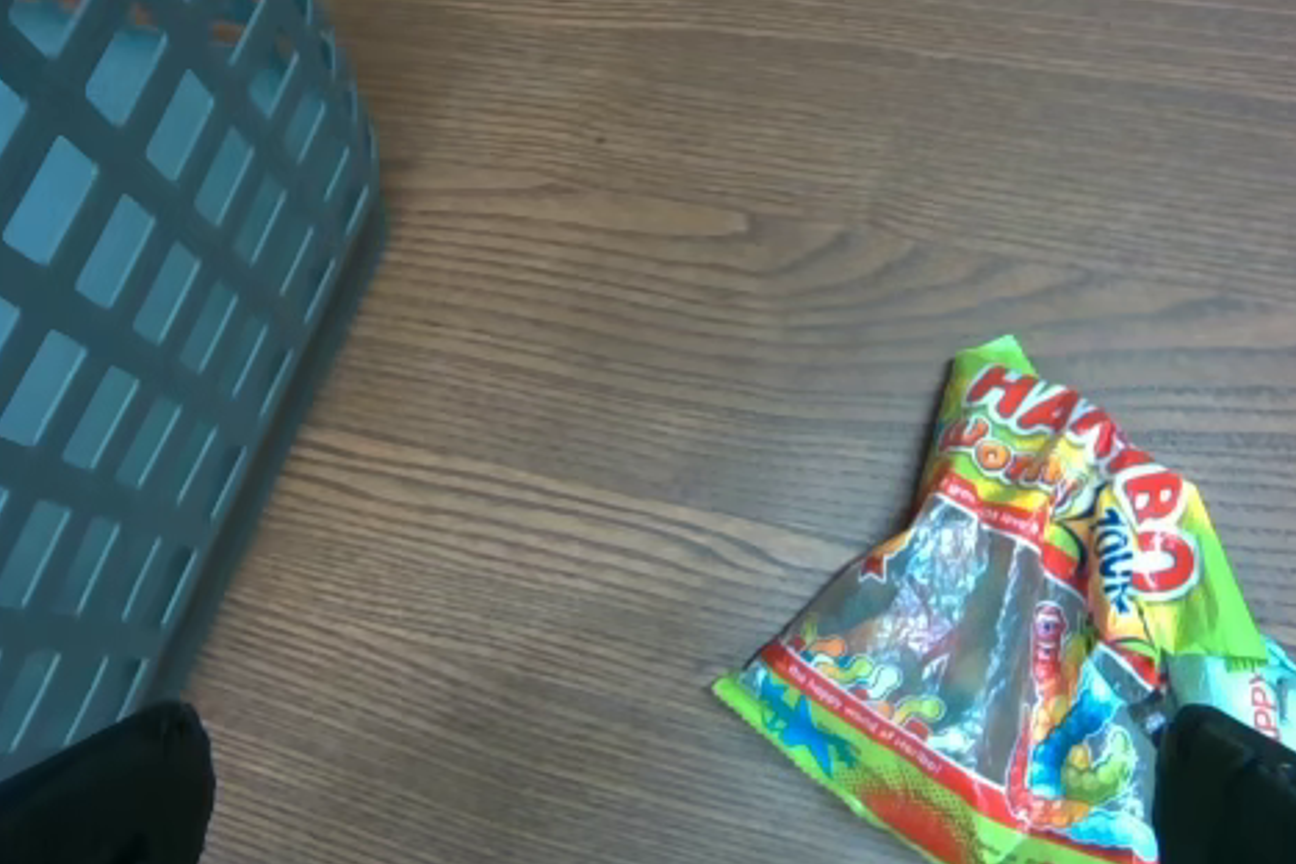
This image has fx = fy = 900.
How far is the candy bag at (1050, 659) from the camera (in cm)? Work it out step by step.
Actual size ≈ 13.4 cm
Edge pixels: (915, 844), (1181, 483)
Size in pixels = sqrt((1181 - 915)^2 + (844 - 483)^2) = 448 px
Depth = focal length * actual size / size in pixels = 900 * 13.4 / 448 = 26.9 cm
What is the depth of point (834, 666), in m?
0.28
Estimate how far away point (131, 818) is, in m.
0.07
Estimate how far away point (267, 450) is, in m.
0.33
